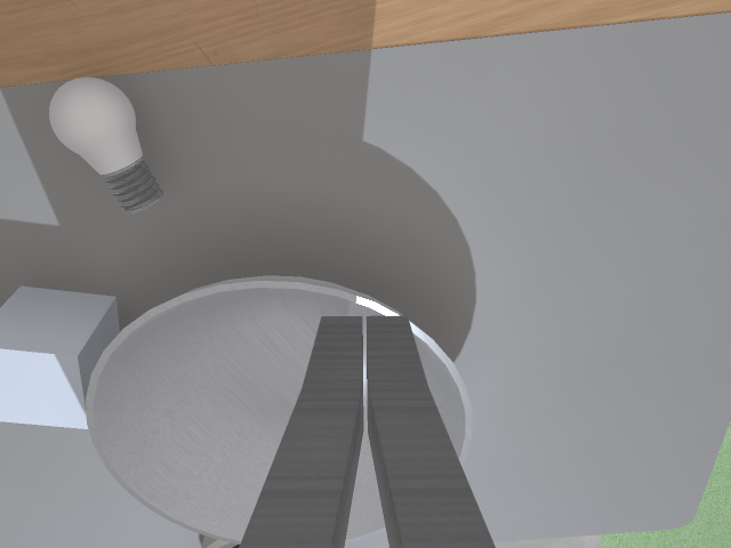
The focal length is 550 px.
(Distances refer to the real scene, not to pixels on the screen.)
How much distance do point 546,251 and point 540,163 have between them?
0.042 m

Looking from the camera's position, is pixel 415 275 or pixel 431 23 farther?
pixel 415 275

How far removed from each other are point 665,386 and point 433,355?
14.7cm

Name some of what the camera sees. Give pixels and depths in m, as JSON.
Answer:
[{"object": "bulb", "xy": [105, 138], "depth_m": 0.187}, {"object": "bowl", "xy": [234, 397], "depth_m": 0.282}, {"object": "block", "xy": [51, 354], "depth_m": 0.215}]

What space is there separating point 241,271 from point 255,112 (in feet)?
0.238

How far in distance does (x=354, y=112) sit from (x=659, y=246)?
0.486 ft

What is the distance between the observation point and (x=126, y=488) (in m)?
0.252

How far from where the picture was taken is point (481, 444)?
31.0 cm

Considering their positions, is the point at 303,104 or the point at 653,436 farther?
the point at 653,436

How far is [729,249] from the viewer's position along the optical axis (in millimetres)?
245

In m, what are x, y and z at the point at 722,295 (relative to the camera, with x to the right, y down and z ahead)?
(0.169, 0.010, 0.258)

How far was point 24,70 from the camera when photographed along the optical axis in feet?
0.653

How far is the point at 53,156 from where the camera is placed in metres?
0.216

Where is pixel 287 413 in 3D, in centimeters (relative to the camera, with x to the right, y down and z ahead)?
(-4.1, 7.4, 28.9)

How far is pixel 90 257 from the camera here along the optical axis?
0.240m

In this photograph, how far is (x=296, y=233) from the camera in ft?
0.775

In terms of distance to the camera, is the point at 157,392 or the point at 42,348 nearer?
the point at 42,348

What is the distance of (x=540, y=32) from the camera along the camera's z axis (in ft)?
0.641
